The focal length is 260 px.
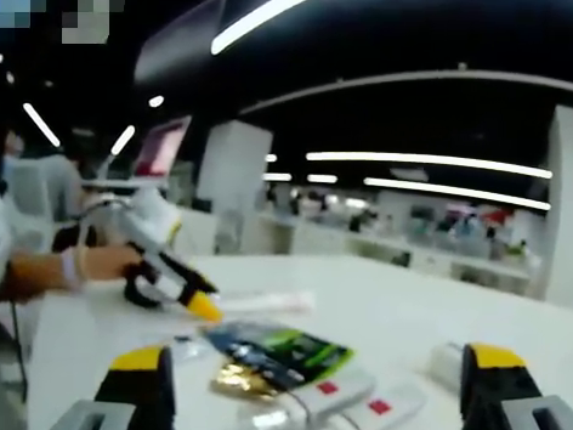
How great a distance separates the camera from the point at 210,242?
90.94 inches

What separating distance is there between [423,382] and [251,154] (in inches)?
194.94

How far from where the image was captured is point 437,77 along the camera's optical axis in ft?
7.136

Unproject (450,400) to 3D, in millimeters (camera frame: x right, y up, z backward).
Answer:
(160, -185, -168)

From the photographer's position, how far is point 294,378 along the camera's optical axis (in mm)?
211

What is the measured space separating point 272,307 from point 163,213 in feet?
0.729

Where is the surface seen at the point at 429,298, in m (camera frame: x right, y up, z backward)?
(0.365, -0.211, -0.566)

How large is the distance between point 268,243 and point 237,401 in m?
3.781

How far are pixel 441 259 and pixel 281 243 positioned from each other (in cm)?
240.0

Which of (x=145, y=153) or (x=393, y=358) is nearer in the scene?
(x=393, y=358)

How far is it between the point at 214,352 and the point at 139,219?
7.85 inches

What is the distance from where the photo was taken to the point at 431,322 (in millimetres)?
396

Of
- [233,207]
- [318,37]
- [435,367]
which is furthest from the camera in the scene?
[233,207]

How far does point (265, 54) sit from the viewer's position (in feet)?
9.851

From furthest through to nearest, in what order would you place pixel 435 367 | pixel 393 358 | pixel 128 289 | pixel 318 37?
pixel 318 37 > pixel 128 289 > pixel 393 358 > pixel 435 367

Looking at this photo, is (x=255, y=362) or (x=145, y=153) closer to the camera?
(x=255, y=362)

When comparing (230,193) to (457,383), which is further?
(230,193)

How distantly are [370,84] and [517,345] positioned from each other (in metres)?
3.397

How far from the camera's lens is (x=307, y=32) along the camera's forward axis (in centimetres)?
242.8

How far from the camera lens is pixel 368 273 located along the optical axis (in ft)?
2.623

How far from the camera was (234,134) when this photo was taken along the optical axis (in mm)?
4758

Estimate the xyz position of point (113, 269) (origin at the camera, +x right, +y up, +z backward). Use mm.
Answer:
(-265, -73, -320)

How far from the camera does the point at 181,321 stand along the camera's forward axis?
0.303 meters
